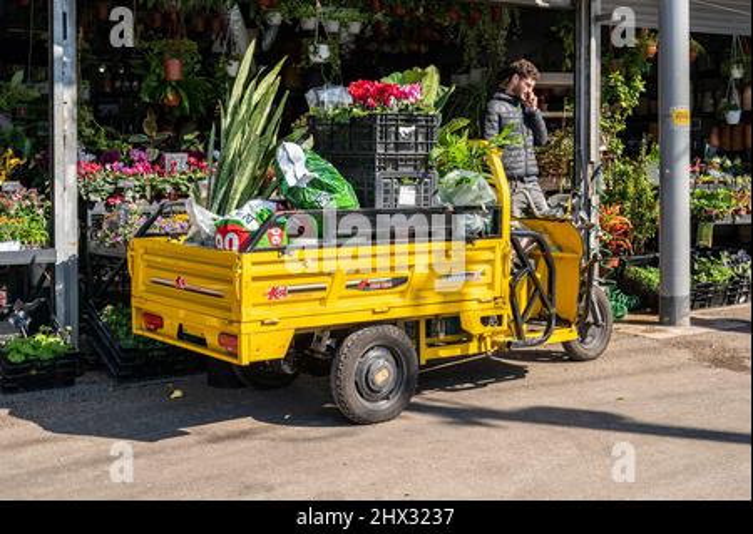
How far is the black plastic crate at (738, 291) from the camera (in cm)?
1110.2
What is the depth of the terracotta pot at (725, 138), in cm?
1457.0
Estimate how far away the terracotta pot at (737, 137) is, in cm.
1448.4
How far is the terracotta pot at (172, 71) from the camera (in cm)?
1025.8
